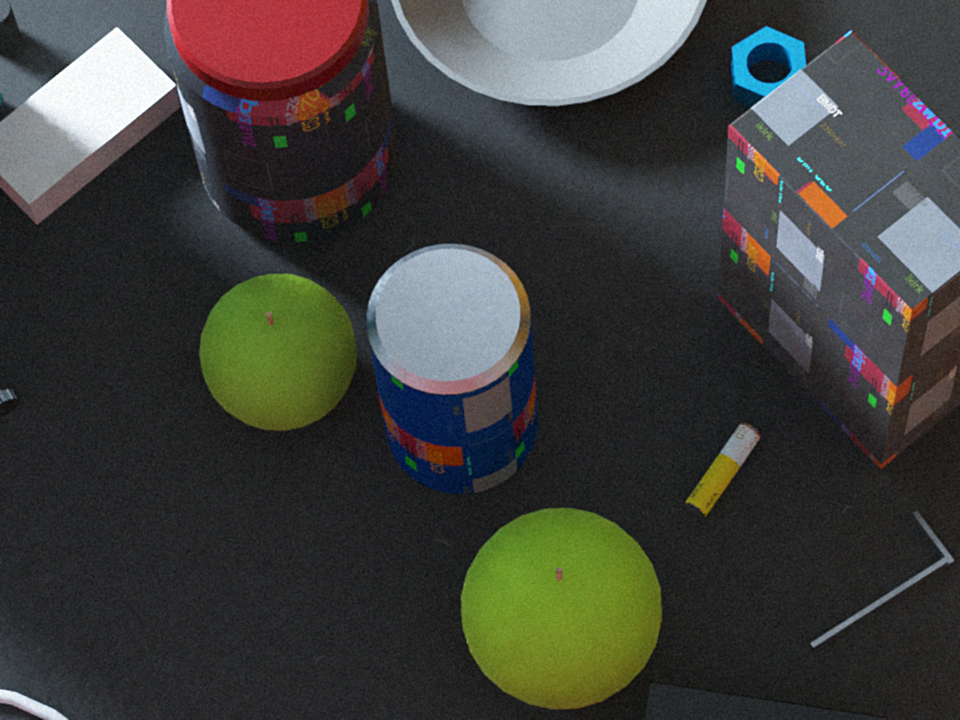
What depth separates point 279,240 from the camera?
4.829 ft

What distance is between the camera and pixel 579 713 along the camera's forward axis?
1.388 metres

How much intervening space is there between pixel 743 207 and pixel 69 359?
0.314 m

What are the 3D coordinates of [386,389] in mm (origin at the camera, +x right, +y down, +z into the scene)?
(-38, 12, 1349)

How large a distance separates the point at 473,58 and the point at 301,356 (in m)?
0.184

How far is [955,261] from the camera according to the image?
127.7 cm

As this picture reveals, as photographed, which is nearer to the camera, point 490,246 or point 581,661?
point 581,661

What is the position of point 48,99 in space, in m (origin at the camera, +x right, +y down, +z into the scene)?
(-0.194, -0.117, 1.488)

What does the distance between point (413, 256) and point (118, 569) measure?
201mm

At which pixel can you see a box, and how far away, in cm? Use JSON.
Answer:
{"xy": [849, 245], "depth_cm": 128.1}

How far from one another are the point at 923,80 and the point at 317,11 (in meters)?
0.302

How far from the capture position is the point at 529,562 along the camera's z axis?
133.6cm

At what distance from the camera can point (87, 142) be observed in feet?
4.850

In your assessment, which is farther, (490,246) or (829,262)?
(490,246)

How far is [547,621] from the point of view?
132.7 centimetres

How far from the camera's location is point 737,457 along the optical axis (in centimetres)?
142.0

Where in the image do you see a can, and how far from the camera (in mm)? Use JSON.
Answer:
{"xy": [454, 367], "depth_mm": 1319}

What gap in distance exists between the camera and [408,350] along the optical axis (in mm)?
1323
